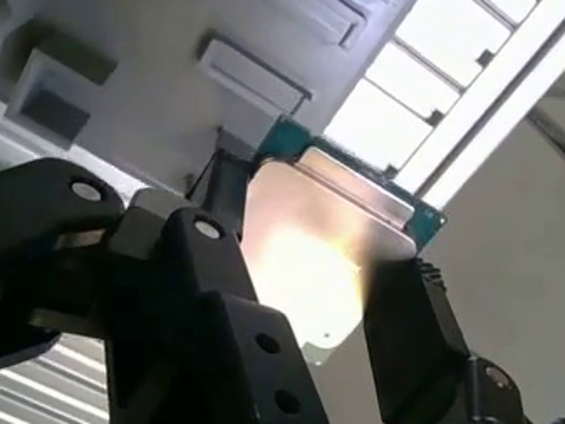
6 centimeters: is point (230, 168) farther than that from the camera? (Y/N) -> Y
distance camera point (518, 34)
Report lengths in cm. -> Depth: 34.3 centimeters.
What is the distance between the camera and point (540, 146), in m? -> Depth: 1.244 meters.
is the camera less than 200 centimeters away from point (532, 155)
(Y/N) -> Y
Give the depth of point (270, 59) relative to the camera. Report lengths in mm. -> Close to 340 millimeters.
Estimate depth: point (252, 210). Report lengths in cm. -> 14.3 centimeters from the camera.
